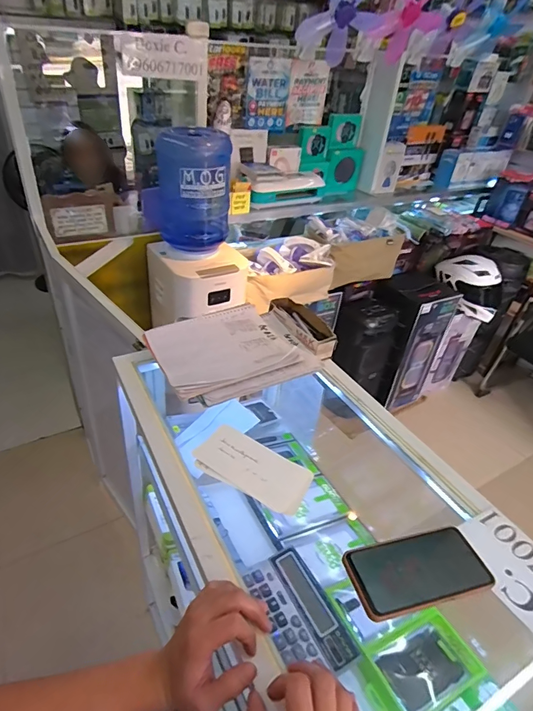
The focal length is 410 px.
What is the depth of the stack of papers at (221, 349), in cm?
79.4
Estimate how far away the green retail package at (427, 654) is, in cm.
62.4
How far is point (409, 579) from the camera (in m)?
0.479
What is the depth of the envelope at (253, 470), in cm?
60.9
